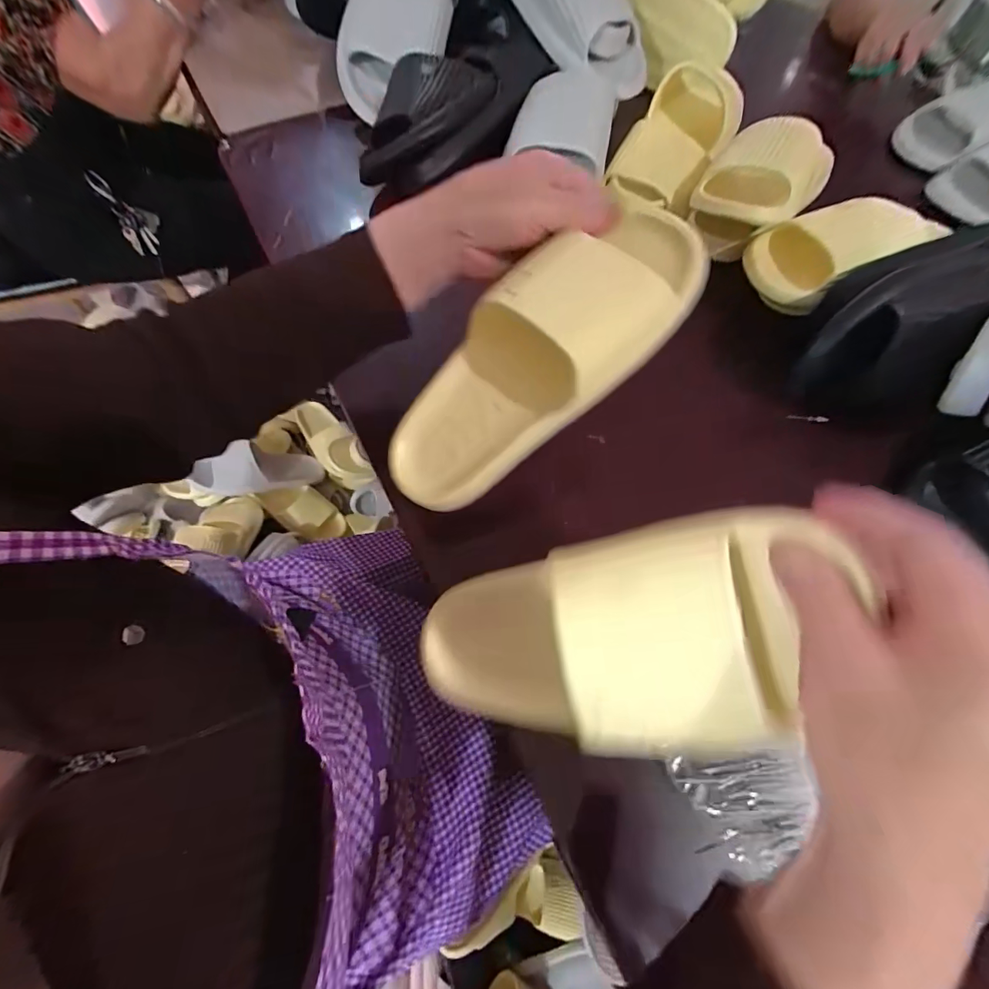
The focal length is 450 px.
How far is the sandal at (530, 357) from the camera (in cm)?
29.1
